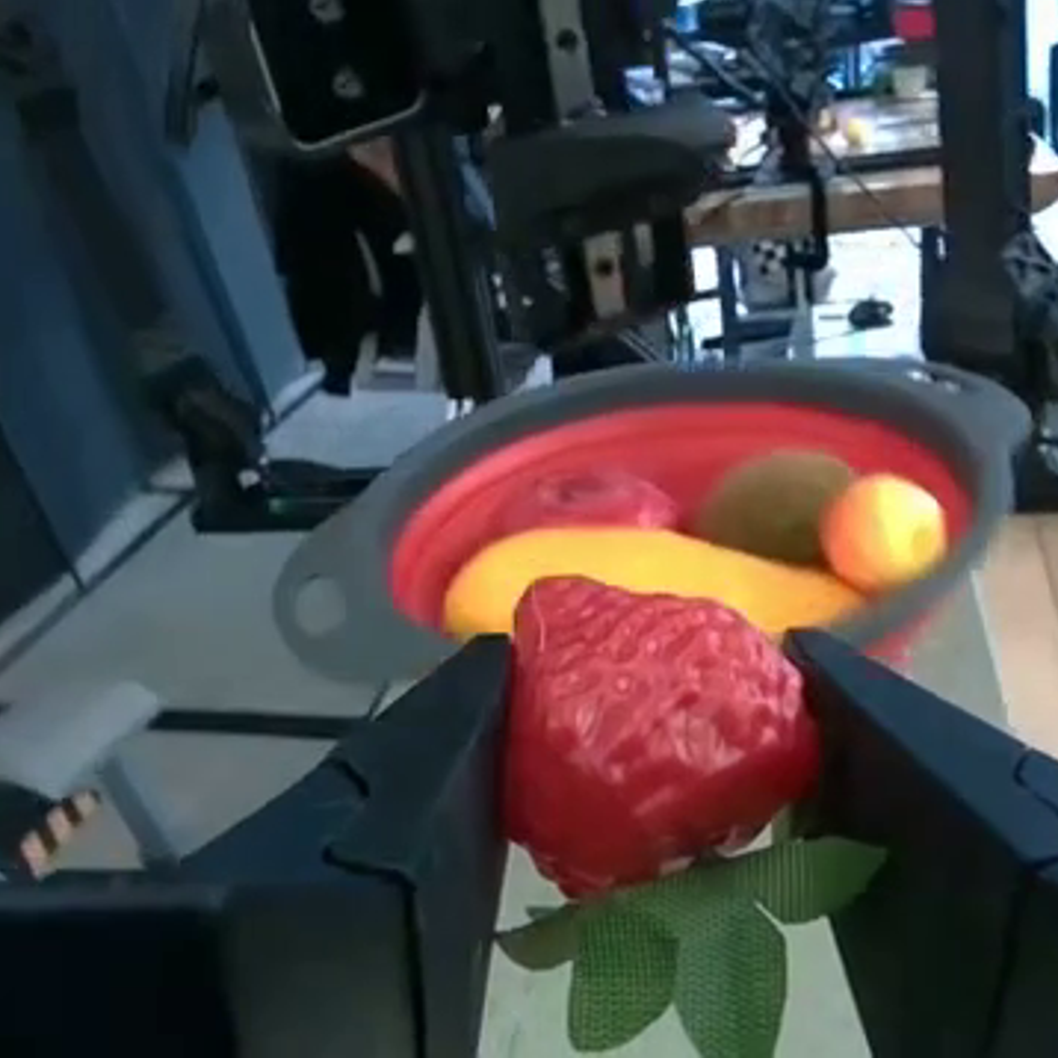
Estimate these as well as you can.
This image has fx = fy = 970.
Query: Suppose a toss meant for the small orange at x=885, y=527 hit the strawberry at x=651, y=722 instead. Did it go wide to the left or right of the target, as seen by the camera?
Result: Left
Query: Turn this photo 90° to the right: does the strawberry at x=651, y=722 end up above or below the small orange at x=885, y=527?
Result: Above
Query: Trimming the picture strip by strip from its top, does the brown kiwi survive longer than the strawberry at x=651, y=722?
Result: No
Query: If both were identical tools, which would look smaller to this wrist camera, the strawberry at x=651, y=722 or the small orange at x=885, y=527?
Result: The small orange
Query: Trimming the picture strip by strip from its top, does the brown kiwi survive longer than the strawberry at x=651, y=722?
Result: No
